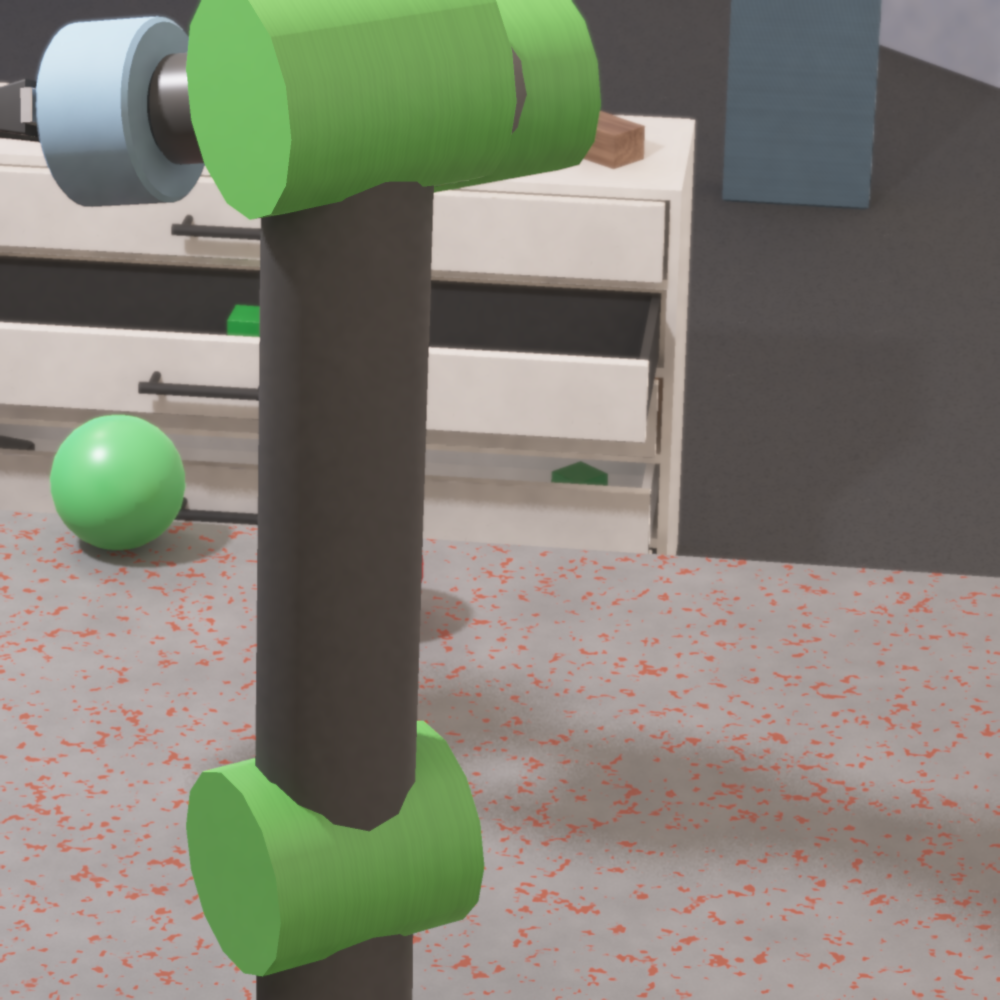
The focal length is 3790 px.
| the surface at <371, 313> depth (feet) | 4.5 |
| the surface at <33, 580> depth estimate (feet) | 6.8 |
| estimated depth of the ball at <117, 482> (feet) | 6.7 |
